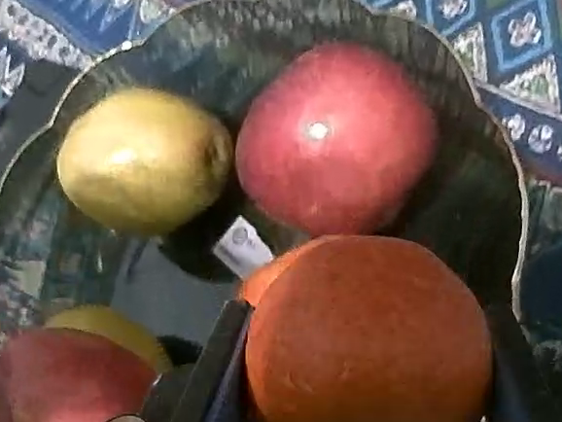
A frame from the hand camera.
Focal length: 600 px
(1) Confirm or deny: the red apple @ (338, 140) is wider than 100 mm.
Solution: No
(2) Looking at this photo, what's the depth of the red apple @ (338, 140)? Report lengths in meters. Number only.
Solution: 0.185
